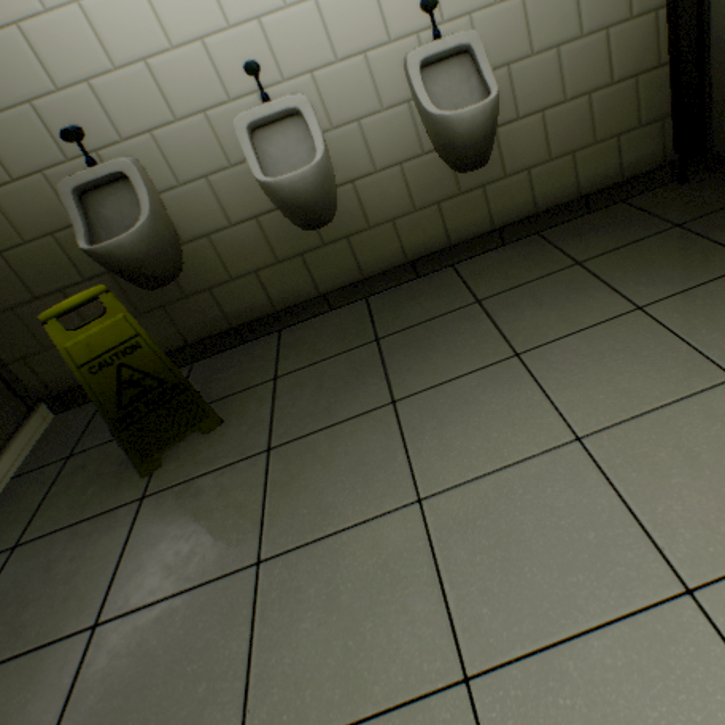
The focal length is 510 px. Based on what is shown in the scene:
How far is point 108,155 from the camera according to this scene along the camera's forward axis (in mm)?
2333

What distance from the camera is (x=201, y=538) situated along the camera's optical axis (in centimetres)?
174

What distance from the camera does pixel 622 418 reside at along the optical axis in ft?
4.73

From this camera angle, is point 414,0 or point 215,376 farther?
point 215,376

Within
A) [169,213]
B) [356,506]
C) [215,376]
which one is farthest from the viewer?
[215,376]

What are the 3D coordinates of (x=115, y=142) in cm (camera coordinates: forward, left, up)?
(231, 106, 97)

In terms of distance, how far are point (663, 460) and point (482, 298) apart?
3.93 feet

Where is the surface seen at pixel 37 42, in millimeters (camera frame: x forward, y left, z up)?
(2104, 1268, 1271)

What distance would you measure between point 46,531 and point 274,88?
200 centimetres

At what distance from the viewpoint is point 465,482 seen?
1.49m

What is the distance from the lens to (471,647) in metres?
1.12

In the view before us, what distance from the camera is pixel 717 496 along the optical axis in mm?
1147

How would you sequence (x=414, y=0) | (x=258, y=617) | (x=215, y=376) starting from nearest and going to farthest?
1. (x=258, y=617)
2. (x=414, y=0)
3. (x=215, y=376)

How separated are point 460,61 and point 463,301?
3.58 feet

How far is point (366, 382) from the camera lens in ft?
6.91

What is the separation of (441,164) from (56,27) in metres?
1.66

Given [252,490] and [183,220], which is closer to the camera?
[252,490]

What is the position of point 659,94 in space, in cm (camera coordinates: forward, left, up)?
(235, -150, 136)

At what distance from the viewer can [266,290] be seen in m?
2.72

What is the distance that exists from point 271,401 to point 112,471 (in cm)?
70

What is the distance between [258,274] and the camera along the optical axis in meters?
2.67

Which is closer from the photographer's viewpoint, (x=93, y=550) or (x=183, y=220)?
(x=93, y=550)

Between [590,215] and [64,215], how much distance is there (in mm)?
2590
